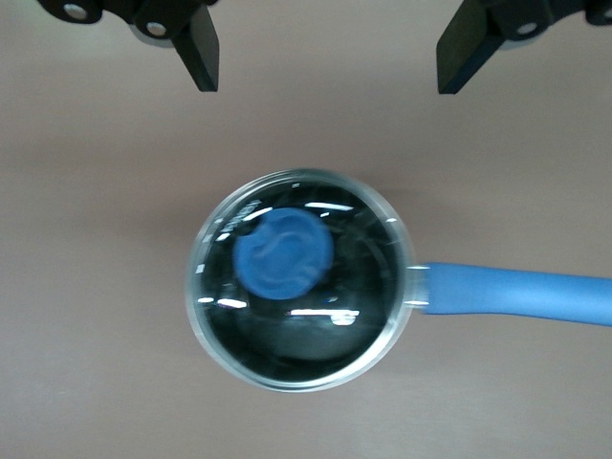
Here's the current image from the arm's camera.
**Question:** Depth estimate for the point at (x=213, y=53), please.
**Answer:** It's roughly 14.3 centimetres from the lens.

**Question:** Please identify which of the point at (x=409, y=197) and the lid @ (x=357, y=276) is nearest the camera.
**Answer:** Closer: the lid @ (x=357, y=276)

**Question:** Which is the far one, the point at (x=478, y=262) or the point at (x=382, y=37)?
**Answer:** The point at (x=382, y=37), I'd say.

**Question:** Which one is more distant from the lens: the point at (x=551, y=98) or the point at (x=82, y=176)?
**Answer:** Probably the point at (x=82, y=176).

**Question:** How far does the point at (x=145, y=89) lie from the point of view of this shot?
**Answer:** Somewhere near 48.1 centimetres.

